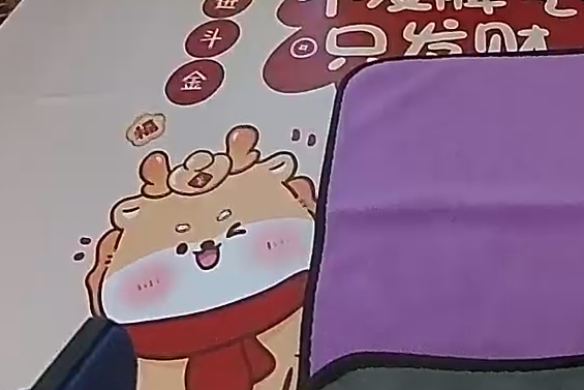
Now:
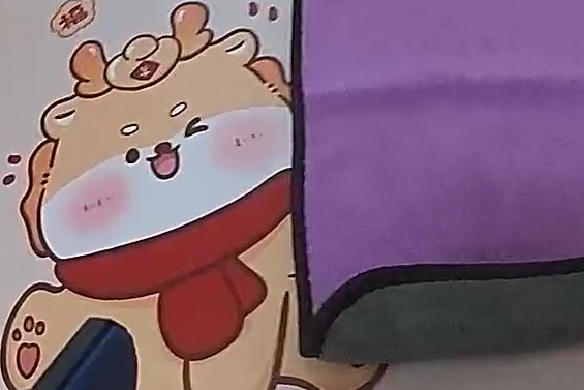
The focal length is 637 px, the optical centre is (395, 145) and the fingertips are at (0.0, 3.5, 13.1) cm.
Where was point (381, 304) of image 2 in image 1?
[362, 382]
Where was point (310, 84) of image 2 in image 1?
[333, 202]
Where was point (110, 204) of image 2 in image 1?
[158, 285]
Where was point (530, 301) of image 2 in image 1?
out of view
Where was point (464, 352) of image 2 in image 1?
out of view
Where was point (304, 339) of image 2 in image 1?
out of view
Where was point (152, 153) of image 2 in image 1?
[198, 248]
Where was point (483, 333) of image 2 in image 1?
out of view
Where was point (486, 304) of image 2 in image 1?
out of view
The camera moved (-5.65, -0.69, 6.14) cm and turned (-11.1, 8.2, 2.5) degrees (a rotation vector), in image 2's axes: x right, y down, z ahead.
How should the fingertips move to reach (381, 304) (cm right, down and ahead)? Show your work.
In image 1: (362, 382)
Lens distortion: large, but it mostly cancels out here
Without the rotation = (362, 382) rotated by (11.1, -8.2, -2.5) degrees = (281, 255)
Parallax in x = 281 - 381 = -100 px
Pixels from centre = 281 - 395 = -114 px
Depth = (focal length × move right - pixels from centre × move ahead) / parallax = (637 × (-5.65) - (-114) × 6.14) / (-100) = (-3599.05 - (-699.96)) / (-100) = -2899.09 / (-100) = 29.0 cm
Right of the camera ≈ -0.6 cm
Down from the camera ≈ 7.4 cm
From the fingertips = (right, down, depth) - fingertips = (-0.6, 7.4, 29.0) - (0.0, 3.5, 13.1) = (-0.6, 3.9, 15.9) cm
Between the fingers? no
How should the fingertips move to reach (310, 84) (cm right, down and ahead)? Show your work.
In image 1: (333, 202)
Lens distortion: small
Without the rotation = (333, 202) rotated by (11.1, -8.2, -2.5) degrees = (239, 83)
Parallax in x = 239 - 310 = -71 px
Pixels from centre = 239 - 395 = -156 px
Depth = (focal length × move right - pixels from centre × move ahead) / parallax = (637 × (-5.65) - (-156) × 6.14) / (-71) = (-3599.05 - (-957.84)) / (-71) = -2641.21 / (-71) = 37.2 cm
Right of the camera = (x - centre x) × depth / focal length = (310 - 395) × 37.2 / 637 = -5.0 cm
Down from the camera = (y - centre y) × depth / focal length = (84 - 145) × 37.2 / 637 = -3.6 cm
From the fingertips = (right, down, depth) - fingertips = (-5.0, -3.6, 37.2) - (0.0, 3.5, 13.1) = (-5.0, -7.1, 24.1) cm
Between the fingers? no
